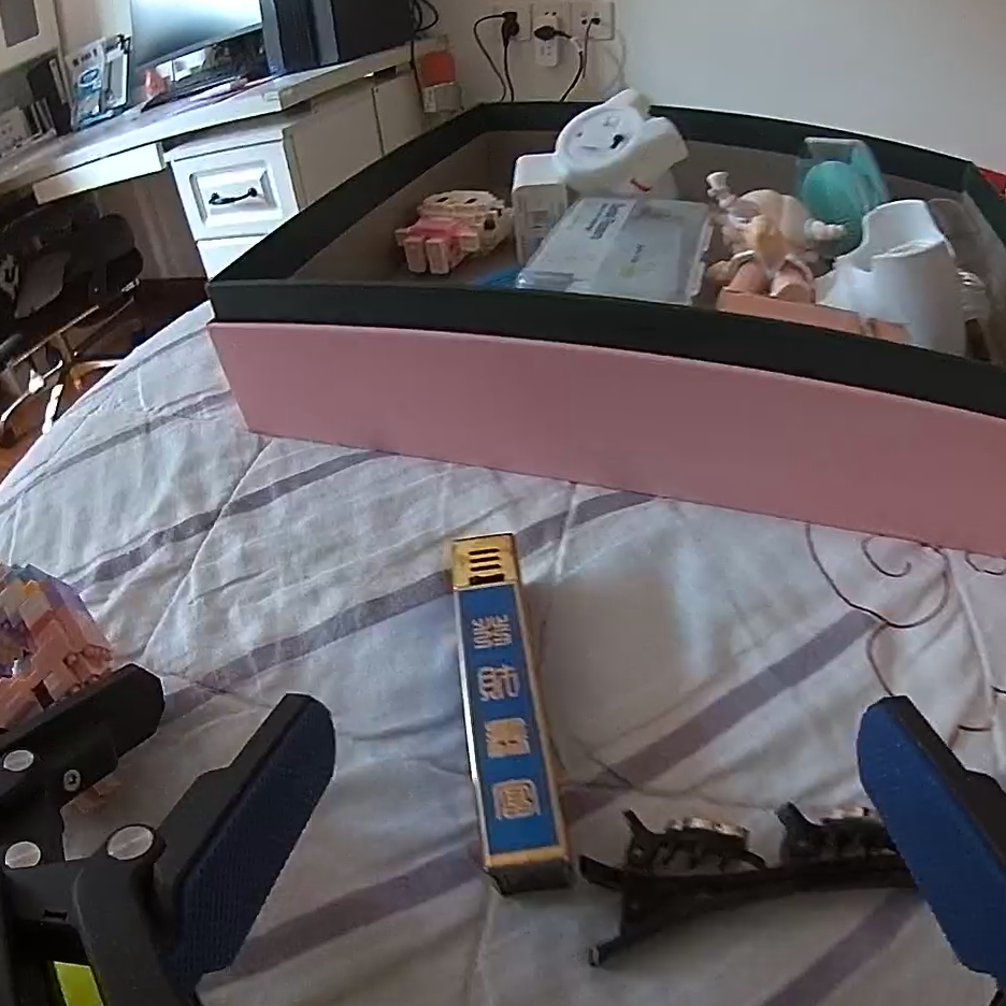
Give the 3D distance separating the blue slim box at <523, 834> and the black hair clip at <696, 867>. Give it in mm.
Looks like 33 mm.
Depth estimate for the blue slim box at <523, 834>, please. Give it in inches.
4 in.
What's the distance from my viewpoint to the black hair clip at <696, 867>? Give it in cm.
That's 11 cm.
